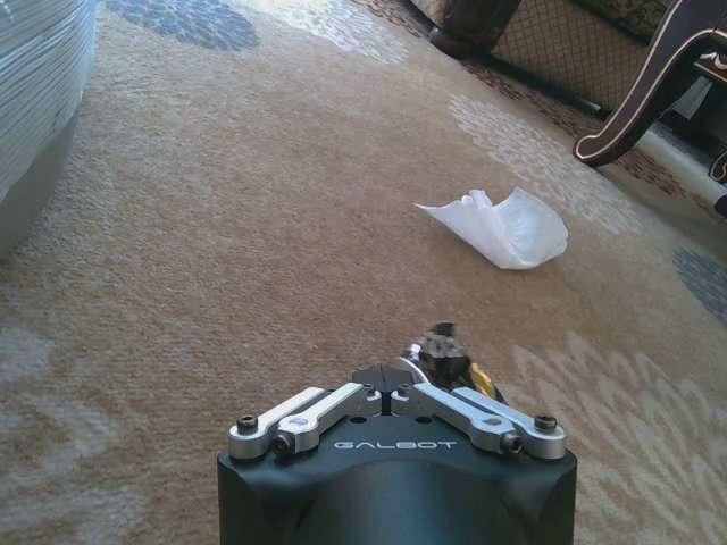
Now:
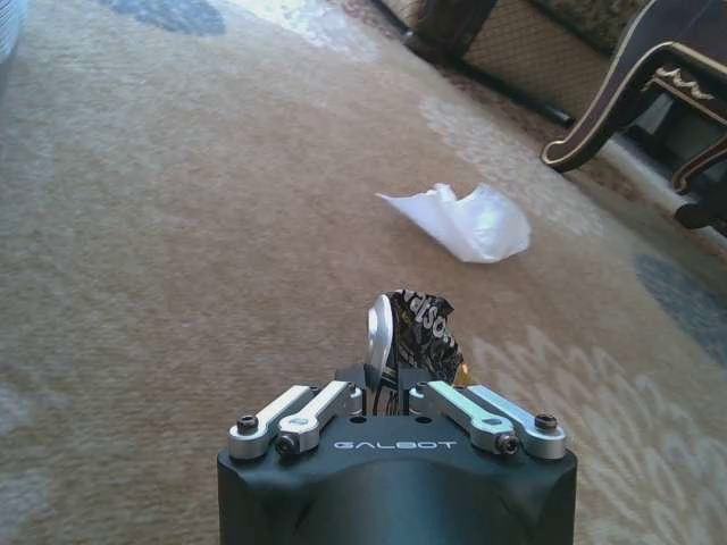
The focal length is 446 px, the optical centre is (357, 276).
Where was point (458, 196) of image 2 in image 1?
[494, 202]
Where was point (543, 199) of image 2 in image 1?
[578, 197]
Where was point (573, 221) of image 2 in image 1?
[609, 219]
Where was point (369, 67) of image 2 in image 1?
[398, 69]
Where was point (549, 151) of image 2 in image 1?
[582, 146]
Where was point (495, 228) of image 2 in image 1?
[532, 233]
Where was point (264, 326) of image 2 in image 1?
[316, 343]
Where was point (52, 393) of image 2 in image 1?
[136, 415]
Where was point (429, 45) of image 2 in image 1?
[456, 41]
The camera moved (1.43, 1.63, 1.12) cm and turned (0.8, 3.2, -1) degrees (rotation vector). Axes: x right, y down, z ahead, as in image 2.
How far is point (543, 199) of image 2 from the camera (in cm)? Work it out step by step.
Match in image 1: (578, 197)
Lens distortion: small
Without the rotation = (578, 197) rotated by (-0.8, -3.2, 1) degrees = (549, 209)
Disparity in y = 209 − 199 = 10 px
Pixels from centre = 209 − 276 = -67 px
Depth = (focal length × move down − pixels from centre × move ahead) / disparity = (446 × 1.63 − (-67) × 1.12) / 10 = (726.98 − (-75.04)) / 10 = 802.02 / 10 = 80.2 cm
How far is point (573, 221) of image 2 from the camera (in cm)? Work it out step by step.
Match in image 1: (609, 219)
Lens distortion: small
Without the rotation = (609, 219) rotated by (-0.8, -3.2, 1) degrees = (578, 231)
Disparity in y = 231 − 221 = 10 px
Pixels from centre = 231 − 276 = -45 px
Depth = (focal length × move down − pixels from centre × move ahead) / disparity = (446 × 1.63 − (-45) × 1.12) / 10 = (726.98 − (-50.4)) / 10 = 777.38 / 10 = 77.7 cm
